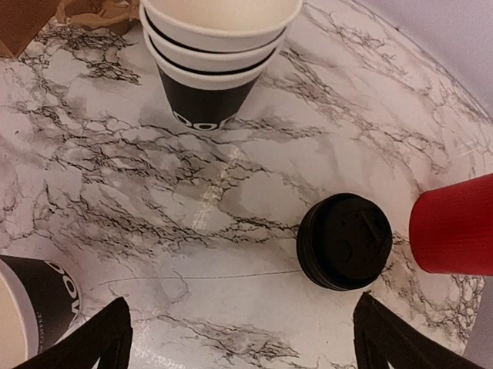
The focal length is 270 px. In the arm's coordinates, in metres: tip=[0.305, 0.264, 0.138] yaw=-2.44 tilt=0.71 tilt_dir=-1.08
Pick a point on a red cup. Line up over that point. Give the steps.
Red cup: pixel (451, 224)
Going straight down, the gripper lands at: (215, 278)
Offset right in the image ≈ 0.224 m
Offset up in the image ≈ 0.032 m
Image right, in the arm's axes = (cos(yaw), sin(yaw)) = (cos(-2.44), sin(-2.44)) = (-0.764, -0.645)
Image up, in the arm's axes = (-sin(yaw), cos(yaw)) = (0.645, -0.764)
Move = offset right · image right + offset up · image up = 0.224 · (-0.764, -0.645) + 0.032 · (0.645, -0.764) = (-0.150, -0.169) m
Goal = tip + move = (0.305, 0.264) + (-0.150, -0.169) = (0.155, 0.095) m
Length of the move = √((-0.150)² + (-0.169)²) = 0.226 m
Lined up to begin with (within 0.02 m)? 0.226 ≥ 0.02, so no
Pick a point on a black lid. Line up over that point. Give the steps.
Black lid: pixel (344, 234)
Going straight down, the gripper lands at: (215, 278)
Offset right in the image ≈ 0.106 m
Offset up in the image ≈ 0.034 m
Image right, in the arm's axes = (cos(yaw), sin(yaw)) = (cos(-2.44), sin(-2.44)) = (-0.764, -0.645)
Image up, in the arm's axes = (-sin(yaw), cos(yaw)) = (0.645, -0.764)
Move = offset right · image right + offset up · image up = 0.106 · (-0.764, -0.645) + 0.034 · (0.645, -0.764) = (-0.059, -0.094) m
Goal = tip + move = (0.305, 0.264) + (-0.059, -0.094) = (0.246, 0.170) m
Length of the move = √((-0.059)² + (-0.094)²) = 0.111 m
Lined up to begin with (within 0.02 m)? 0.111 ≥ 0.02, so no
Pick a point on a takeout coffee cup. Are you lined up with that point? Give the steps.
Takeout coffee cup: pixel (216, 26)
Going straight down, the gripper lands at: (215, 278)
Offset right in the image ≈ -0.014 m
Offset up in the image ≈ 0.119 m
Image right, in the arm's axes = (cos(yaw), sin(yaw)) = (cos(-2.44), sin(-2.44)) = (-0.764, -0.645)
Image up, in the arm's axes = (-sin(yaw), cos(yaw)) = (0.645, -0.764)
Move = offset right · image right + offset up · image up = -0.014 · (-0.764, -0.645) + 0.119 · (0.645, -0.764) = (0.087, -0.082) m
Goal = tip + move = (0.305, 0.264) + (0.087, -0.082) = (0.392, 0.182) m
Length of the move = √(0.087² + (-0.082)²) = 0.120 m
Lined up (within 0.02 m)? 0.120 ≥ 0.02, so no
